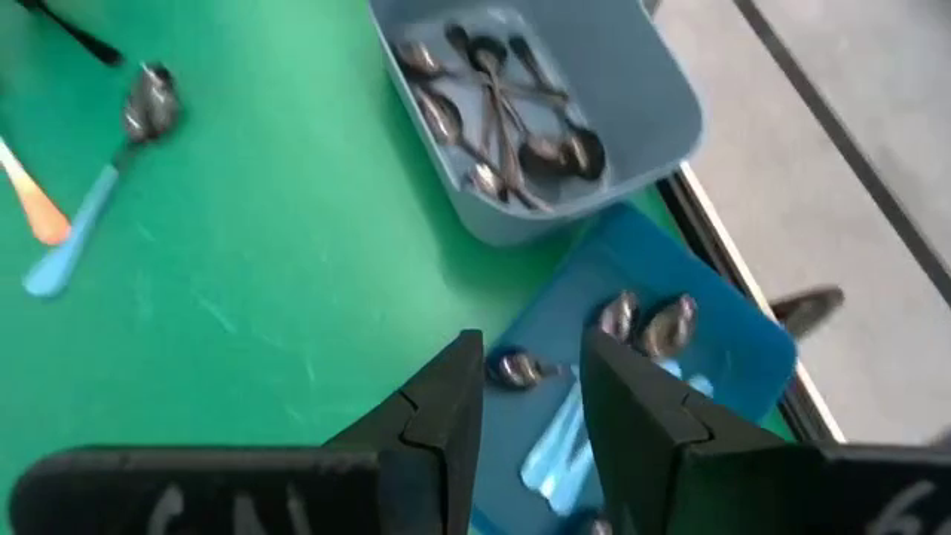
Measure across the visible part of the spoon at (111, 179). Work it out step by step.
Physical size: about 19.4 cm
Edges: (46, 295), (170, 75)
Apparent size = sqrt((170 - 46)^2 + (295 - 75)^2) = 253 px
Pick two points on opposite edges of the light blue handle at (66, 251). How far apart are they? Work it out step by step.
Physical size: about 10.0 cm
Edges: (34, 295), (115, 185)
Apparent size = sqrt((115 - 34)^2 + (295 - 185)^2) = 137 px
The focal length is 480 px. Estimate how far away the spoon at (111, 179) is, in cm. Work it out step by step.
Distance from the camera = focal length * physical size / apparent size = 480 * 19.4 / 253 = 36.8 cm
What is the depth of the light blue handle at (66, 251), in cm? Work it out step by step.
Distance from the camera = focal length * physical size / apparent size = 480 * 10.0 / 137 = 35.0 cm
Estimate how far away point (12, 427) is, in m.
0.331
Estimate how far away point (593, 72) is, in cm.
44.2
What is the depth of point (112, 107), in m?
0.406
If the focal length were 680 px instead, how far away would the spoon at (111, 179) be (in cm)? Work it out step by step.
Distance from the camera = focal length * physical size / apparent size = 680 * 19.4 / 253 = 52.1 cm
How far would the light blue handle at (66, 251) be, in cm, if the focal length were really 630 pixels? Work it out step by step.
Distance from the camera = focal length * physical size / apparent size = 630 * 10.0 / 137 = 46.0 cm
